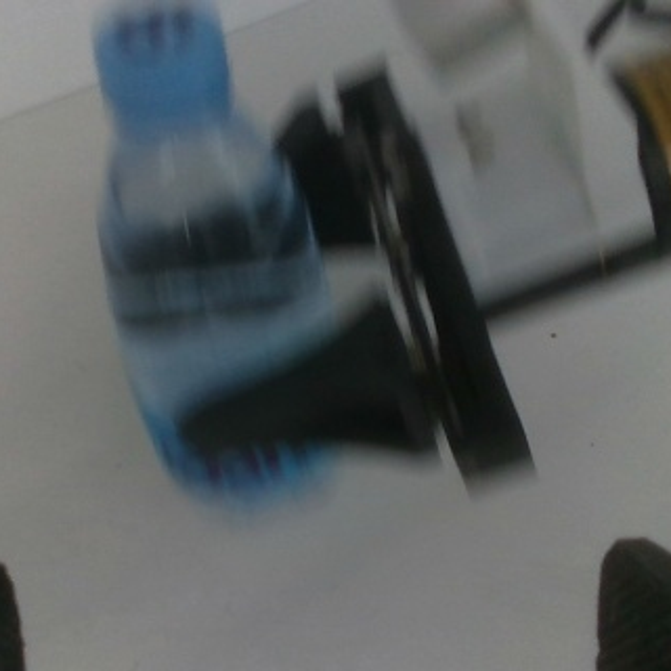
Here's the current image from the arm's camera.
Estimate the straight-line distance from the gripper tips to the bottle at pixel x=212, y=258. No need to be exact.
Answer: 0.16 m
